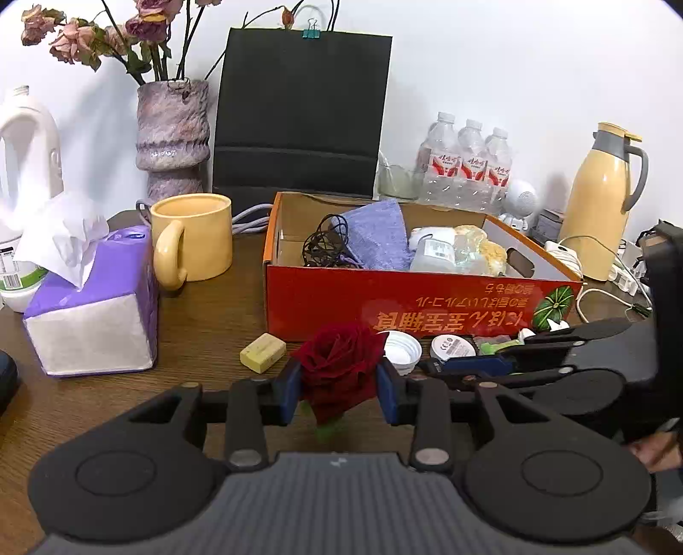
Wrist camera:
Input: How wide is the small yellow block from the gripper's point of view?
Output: About 23 mm
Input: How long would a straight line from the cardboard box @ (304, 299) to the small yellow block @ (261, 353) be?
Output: About 52 mm
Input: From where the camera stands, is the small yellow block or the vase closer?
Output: The small yellow block
